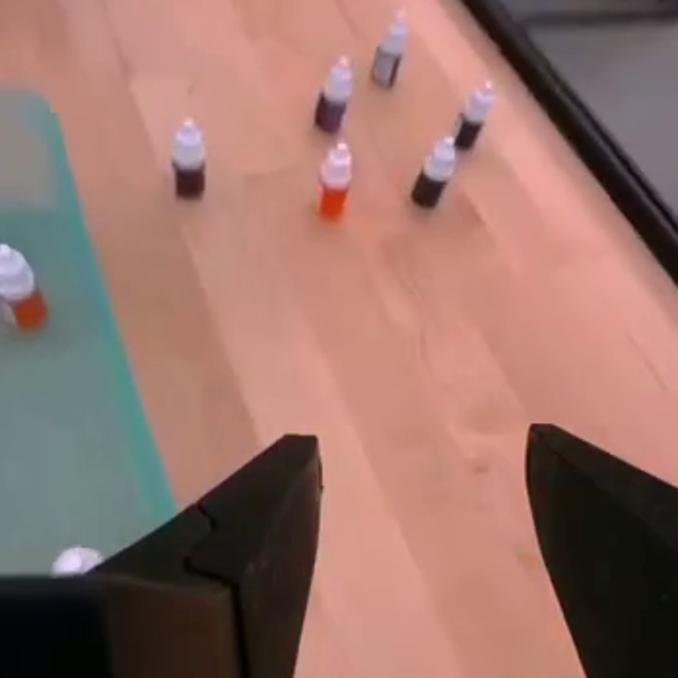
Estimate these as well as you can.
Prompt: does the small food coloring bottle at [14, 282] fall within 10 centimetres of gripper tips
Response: Nope.

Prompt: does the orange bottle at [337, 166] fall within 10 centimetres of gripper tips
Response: Nope.

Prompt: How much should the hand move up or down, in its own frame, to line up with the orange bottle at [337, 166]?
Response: 2.4 centimetres up.

